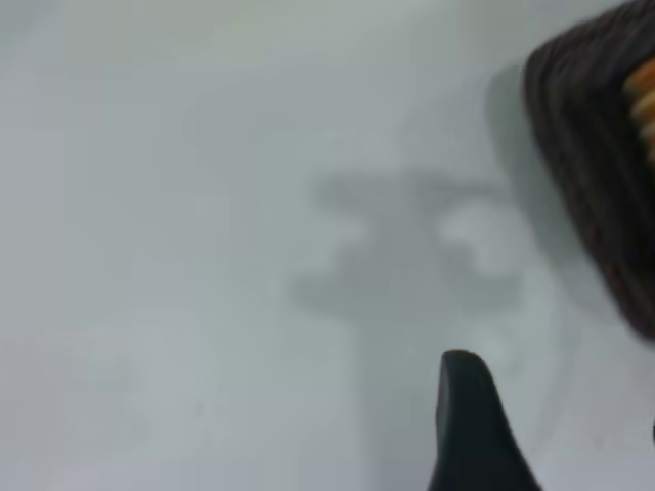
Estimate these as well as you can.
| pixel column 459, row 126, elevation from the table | 0.0 centimeters. |
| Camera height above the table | 46.6 centimeters. |
